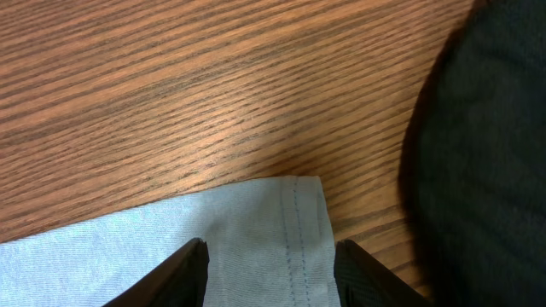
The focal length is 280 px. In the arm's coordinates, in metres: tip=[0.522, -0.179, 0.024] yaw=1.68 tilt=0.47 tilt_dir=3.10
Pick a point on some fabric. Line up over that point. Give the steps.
Fabric: pixel (258, 218)
Spot straight below the gripper: (265, 233)
Gap right in the image ≈ -0.003 m
Gap up in the image ≈ 0.006 m
Image right, in the arm's axes = (cos(yaw), sin(yaw)) = (cos(1.68), sin(1.68)) = (-0.109, 0.994)
Image up, in the arm's axes = (-sin(yaw), cos(yaw)) = (-0.994, -0.109)
Move = gap right × image right + gap up × image up = -0.003 × (-0.109, 0.994) + 0.006 × (-0.994, -0.109) = (-0.006, -0.004) m
Target = tip + move = (0.522, -0.179) + (-0.006, -0.004) = (0.516, -0.183) m
Distance to move = √((-0.006)² + (-0.004)²) = 0.007 m
Already lined up (within 0.02 m)? 0.007 < 0.02, so yes
